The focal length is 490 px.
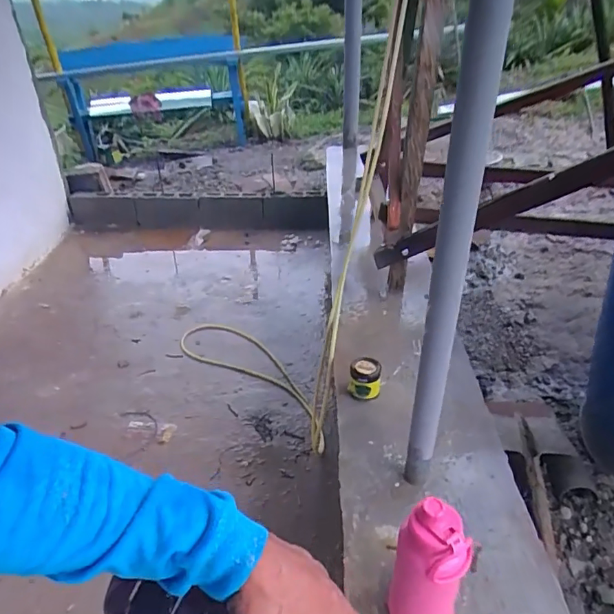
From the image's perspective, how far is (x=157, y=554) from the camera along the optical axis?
328 millimetres

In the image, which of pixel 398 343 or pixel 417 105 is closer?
pixel 417 105

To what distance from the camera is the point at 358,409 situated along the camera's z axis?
45.75 inches

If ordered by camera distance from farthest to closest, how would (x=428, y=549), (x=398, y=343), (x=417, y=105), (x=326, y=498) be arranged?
(x=326, y=498) → (x=398, y=343) → (x=417, y=105) → (x=428, y=549)

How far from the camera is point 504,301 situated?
201.5 centimetres

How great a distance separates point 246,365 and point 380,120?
1.085 meters

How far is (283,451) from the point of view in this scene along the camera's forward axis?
1637 millimetres

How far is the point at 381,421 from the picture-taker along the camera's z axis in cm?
109.8

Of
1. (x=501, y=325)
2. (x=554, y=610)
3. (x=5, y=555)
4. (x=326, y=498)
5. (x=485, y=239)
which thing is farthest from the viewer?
(x=485, y=239)

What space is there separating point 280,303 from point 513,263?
1.128 meters

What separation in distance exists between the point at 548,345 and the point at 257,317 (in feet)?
4.248

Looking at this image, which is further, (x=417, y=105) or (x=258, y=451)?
(x=258, y=451)

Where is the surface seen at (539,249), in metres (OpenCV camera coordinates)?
(1.101, -0.272, 2.344)

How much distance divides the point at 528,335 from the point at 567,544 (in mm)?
827

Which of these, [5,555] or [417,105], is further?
[417,105]

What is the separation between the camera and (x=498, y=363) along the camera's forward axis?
1.712 metres

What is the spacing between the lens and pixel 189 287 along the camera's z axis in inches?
105.83

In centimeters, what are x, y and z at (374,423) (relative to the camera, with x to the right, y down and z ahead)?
(14.9, 26.0, 110.1)

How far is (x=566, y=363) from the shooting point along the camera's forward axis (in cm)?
163.4

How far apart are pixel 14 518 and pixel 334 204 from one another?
2276mm

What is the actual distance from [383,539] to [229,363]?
126.9 cm

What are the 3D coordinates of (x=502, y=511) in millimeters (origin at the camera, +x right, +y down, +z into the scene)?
(367, 382, 926)

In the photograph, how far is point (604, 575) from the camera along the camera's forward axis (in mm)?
1081
